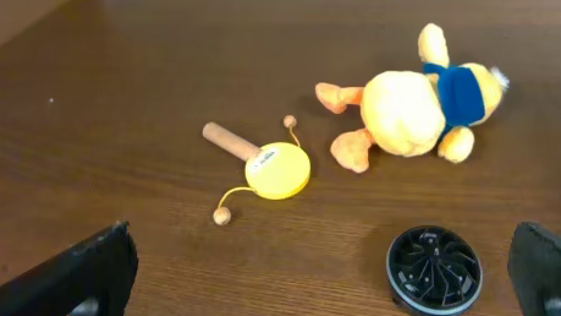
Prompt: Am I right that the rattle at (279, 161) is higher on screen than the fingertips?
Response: yes

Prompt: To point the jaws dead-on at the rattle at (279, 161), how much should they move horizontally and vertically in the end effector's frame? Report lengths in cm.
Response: left: 4, then down: 10

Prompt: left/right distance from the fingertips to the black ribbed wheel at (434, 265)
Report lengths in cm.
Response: right: 6

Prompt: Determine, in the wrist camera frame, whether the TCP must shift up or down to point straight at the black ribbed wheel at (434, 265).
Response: down

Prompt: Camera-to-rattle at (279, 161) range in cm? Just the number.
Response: 31

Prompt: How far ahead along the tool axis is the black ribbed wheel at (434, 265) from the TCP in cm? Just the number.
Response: 9

